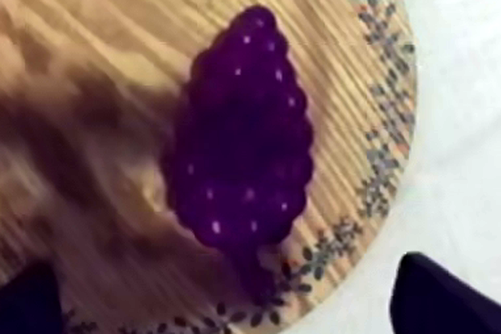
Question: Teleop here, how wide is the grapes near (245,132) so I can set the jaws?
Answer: 3.1 in

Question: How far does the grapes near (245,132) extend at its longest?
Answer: 4.9 in

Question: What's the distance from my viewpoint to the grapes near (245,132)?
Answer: 10.7 in

